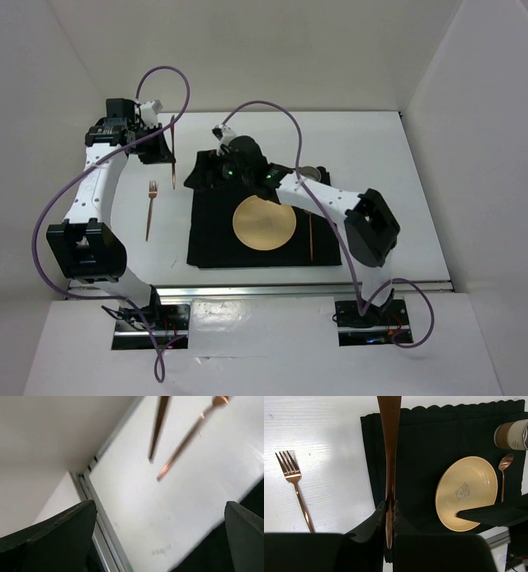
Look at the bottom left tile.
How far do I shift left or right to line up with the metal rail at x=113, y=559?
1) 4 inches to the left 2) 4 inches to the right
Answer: 1)
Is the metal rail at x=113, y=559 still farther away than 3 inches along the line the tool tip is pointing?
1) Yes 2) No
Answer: 1)
